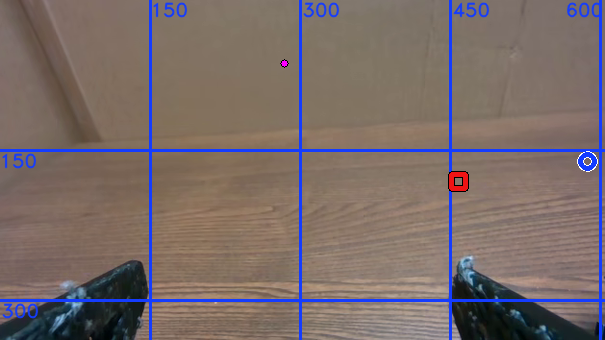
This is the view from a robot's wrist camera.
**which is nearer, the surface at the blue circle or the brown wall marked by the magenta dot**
surface at the blue circle

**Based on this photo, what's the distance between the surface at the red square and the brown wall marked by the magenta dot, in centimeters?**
35.6

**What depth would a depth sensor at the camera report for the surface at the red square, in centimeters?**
41.8

